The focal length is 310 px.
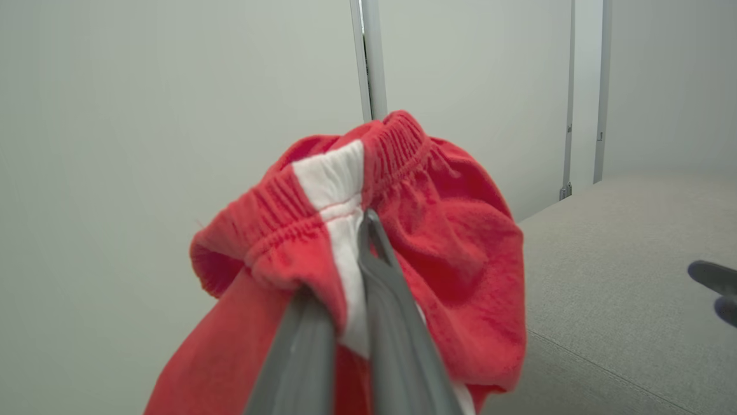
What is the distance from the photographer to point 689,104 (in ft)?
3.246

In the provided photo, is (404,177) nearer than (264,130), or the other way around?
(404,177)

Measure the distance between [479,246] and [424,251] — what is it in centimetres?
3.3

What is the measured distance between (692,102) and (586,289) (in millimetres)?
980

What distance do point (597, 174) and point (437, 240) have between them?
1508 mm

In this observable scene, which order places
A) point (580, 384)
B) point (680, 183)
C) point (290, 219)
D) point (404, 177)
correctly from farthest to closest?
point (680, 183) → point (580, 384) → point (404, 177) → point (290, 219)

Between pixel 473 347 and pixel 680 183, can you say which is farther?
pixel 680 183

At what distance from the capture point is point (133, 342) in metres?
0.552

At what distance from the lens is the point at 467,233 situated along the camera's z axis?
0.419ft

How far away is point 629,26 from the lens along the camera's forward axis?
105.4 centimetres

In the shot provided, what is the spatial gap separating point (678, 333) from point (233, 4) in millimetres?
847

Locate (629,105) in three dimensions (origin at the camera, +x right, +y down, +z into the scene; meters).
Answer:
(0.963, -0.377, 1.134)

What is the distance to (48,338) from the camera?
0.473 metres

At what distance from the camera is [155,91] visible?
1.642ft

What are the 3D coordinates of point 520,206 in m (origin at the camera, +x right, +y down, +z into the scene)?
(0.620, -0.005, 1.284)

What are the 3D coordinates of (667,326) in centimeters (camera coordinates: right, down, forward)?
(39.2, 15.6, 40.7)

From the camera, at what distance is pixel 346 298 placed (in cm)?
7.5

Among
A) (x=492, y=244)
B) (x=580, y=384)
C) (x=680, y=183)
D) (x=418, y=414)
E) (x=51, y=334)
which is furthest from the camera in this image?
(x=680, y=183)

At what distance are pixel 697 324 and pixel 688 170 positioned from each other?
3.177 feet

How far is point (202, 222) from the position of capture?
1.922 ft

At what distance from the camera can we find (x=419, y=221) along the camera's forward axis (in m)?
0.111

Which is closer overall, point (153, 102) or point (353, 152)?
point (353, 152)

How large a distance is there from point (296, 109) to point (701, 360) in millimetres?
732
